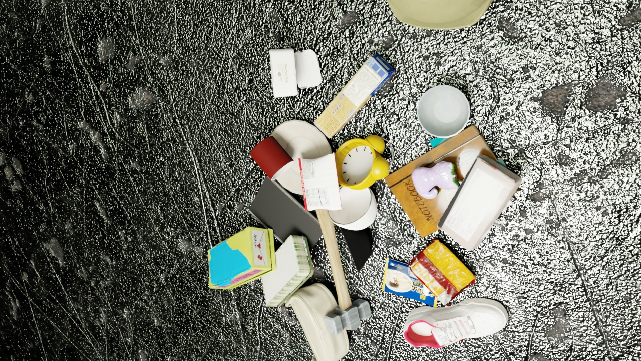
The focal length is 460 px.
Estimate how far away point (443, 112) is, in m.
0.917
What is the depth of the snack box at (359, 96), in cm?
101.5
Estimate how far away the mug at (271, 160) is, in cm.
113.5
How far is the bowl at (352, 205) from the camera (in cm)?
106.6
